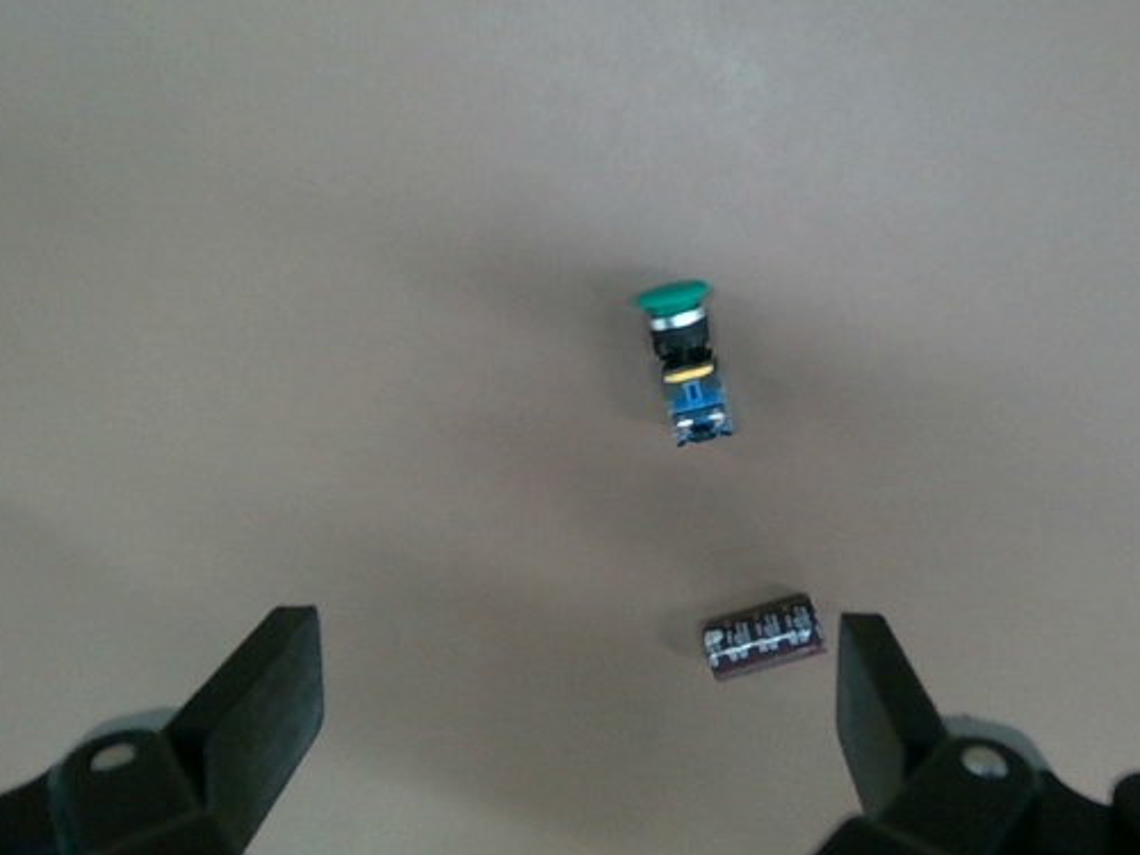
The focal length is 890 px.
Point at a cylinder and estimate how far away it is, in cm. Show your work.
Position in the image: (762, 639)
Edge pixels: (706, 652), (818, 620)
Size in the image = √((818 - 706)² + (652 - 620)²) = 116 px
Physical size ≈ 6.2 cm
Depth = focal length × physical size / size in the image = 890 × 6.2 / 116 = 47.6 cm
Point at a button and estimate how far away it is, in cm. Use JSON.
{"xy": [687, 361], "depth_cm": 44.1}
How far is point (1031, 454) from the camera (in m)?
0.467
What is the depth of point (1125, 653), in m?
0.481
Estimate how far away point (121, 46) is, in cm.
46.4
